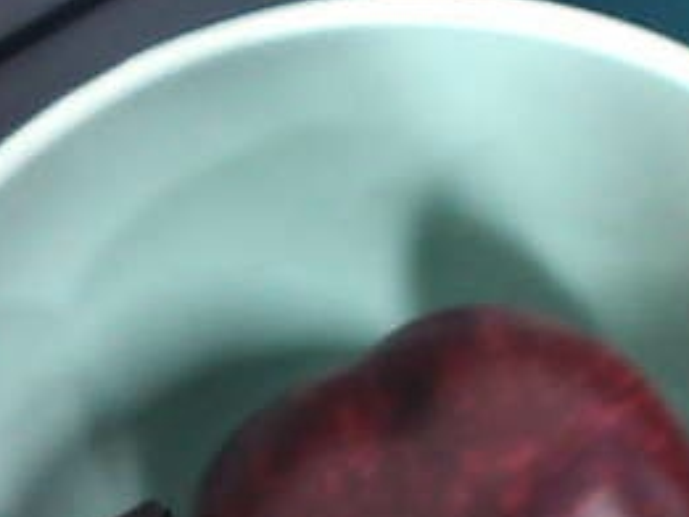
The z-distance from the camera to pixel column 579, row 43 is 0.13 metres.
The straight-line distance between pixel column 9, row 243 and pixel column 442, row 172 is 0.05 metres.
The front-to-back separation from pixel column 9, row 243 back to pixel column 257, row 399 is 0.04 metres.
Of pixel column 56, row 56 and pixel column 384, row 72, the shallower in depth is pixel column 384, row 72.
